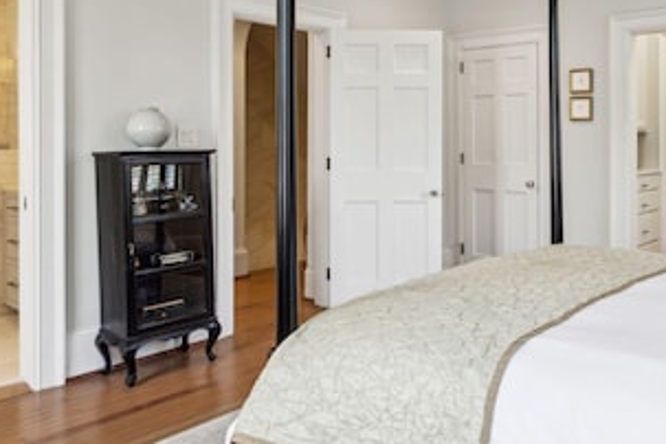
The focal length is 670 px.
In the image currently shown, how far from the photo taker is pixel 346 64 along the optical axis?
4556mm

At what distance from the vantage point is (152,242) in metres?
3.63

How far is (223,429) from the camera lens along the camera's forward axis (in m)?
2.96

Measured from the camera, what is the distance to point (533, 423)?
1355 mm

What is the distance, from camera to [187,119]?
3.90 m

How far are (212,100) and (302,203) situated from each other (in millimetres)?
2315

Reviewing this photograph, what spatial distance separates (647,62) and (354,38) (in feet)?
10.2

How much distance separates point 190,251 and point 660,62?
478cm

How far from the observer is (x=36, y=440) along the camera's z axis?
2980 millimetres

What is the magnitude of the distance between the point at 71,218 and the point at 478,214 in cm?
315

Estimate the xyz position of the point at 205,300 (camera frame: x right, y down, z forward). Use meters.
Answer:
(-0.66, 0.40, 3.85)

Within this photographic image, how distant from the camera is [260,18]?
13.6 feet

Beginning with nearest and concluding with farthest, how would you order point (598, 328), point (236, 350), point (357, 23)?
point (598, 328), point (236, 350), point (357, 23)

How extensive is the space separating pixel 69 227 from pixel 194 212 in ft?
1.93

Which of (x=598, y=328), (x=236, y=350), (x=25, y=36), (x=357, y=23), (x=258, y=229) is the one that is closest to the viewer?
(x=598, y=328)

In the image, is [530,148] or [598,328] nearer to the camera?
[598,328]

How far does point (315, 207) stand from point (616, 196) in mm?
2171

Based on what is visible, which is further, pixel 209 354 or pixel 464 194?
pixel 464 194

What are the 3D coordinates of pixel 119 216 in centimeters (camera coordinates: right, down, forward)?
(-100, -5, 344)

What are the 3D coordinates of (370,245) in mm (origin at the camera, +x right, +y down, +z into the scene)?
(277, 145, 4698)

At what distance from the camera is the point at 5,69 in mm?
5921

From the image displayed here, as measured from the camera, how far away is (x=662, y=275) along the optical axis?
2.17 m

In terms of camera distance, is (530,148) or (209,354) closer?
(209,354)
